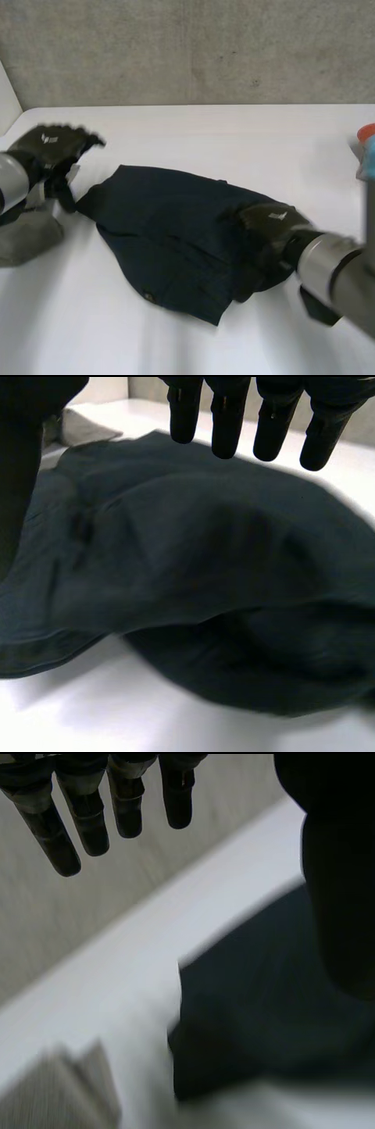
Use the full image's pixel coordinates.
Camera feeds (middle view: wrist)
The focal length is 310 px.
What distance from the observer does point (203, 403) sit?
80.3 cm

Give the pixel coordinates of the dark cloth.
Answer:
(196, 557)

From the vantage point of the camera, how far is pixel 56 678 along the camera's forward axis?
22.2cm

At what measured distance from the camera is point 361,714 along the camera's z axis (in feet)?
0.72

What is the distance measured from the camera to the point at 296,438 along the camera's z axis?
688mm

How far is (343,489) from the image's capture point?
52.0 centimetres

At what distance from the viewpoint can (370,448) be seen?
2.118 feet

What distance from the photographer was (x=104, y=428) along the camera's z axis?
661 millimetres
